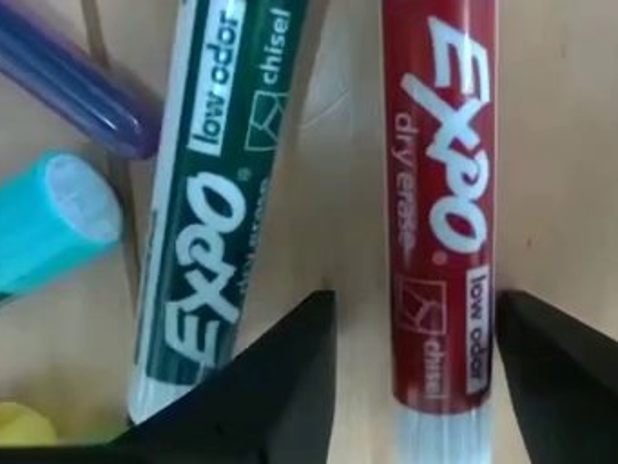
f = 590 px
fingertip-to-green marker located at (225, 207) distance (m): 0.044
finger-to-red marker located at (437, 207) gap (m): 0.031
